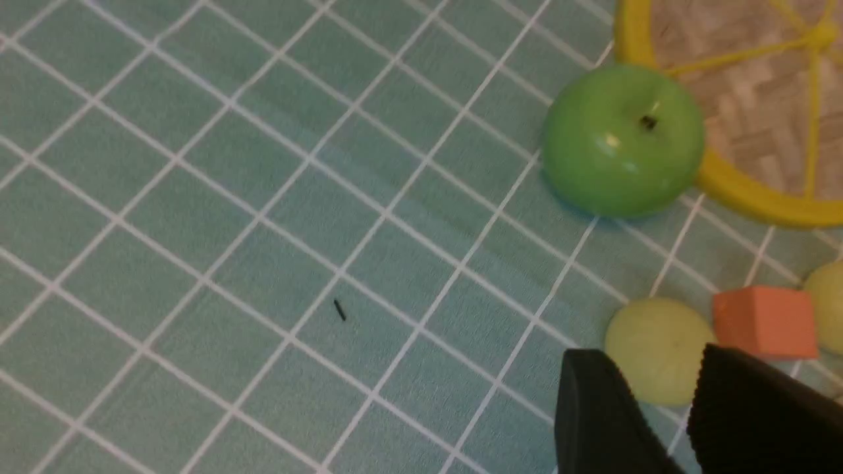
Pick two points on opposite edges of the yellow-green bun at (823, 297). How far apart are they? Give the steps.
Actual span ≈ 4.5 cm
Opposite edges: (823, 266), (823, 347)
Apparent span = 347 - 266 = 81 px
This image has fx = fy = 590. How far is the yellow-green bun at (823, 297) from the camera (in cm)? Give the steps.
Depth = focal length × actual span / apparent span = 590 × 4.5 / 81 = 32.8 cm
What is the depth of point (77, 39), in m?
0.29
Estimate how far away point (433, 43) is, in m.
0.34
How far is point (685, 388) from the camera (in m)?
0.28
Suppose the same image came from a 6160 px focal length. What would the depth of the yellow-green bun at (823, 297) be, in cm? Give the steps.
Depth = focal length × actual span / apparent span = 6160 × 4.5 / 81 = 342.2 cm
